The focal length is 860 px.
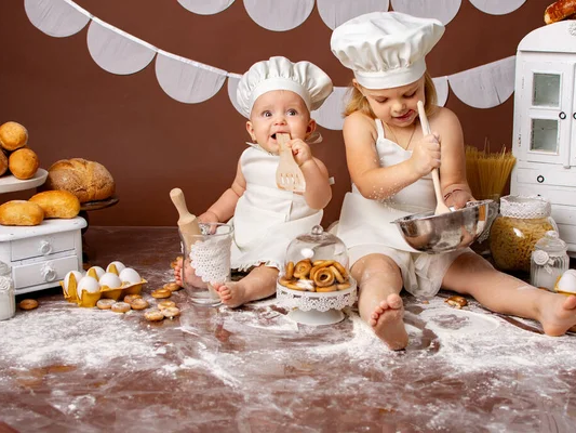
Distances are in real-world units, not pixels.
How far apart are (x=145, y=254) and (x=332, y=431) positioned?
1179 millimetres

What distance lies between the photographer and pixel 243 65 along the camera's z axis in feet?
9.07

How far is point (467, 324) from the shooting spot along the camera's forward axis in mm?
1829

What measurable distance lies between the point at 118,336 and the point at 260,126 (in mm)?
600

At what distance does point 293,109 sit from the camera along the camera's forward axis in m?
2.04

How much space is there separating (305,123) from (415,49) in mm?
322

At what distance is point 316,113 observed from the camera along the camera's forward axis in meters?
2.71

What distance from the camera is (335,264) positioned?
179 centimetres

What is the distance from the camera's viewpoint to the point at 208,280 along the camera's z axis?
75.4 inches

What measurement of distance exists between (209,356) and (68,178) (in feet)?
2.51

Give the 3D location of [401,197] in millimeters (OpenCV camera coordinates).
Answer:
(271, -45, 2062)

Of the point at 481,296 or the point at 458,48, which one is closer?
the point at 481,296

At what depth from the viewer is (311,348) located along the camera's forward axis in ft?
5.58

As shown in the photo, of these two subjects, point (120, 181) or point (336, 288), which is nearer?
point (336, 288)

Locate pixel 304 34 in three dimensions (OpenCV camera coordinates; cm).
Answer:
(5, -58, 274)

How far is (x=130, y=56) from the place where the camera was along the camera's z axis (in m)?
2.72

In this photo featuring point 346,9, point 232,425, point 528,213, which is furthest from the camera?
point 346,9

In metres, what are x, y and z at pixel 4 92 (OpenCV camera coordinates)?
(-0.92, -0.40, 2.83)

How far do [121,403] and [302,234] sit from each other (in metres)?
0.65

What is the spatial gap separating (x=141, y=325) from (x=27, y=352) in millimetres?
252

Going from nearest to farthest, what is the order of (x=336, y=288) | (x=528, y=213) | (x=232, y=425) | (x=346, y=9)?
(x=232, y=425) < (x=336, y=288) < (x=528, y=213) < (x=346, y=9)

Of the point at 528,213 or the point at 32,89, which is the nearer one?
the point at 528,213

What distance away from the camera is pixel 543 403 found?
1.46 metres
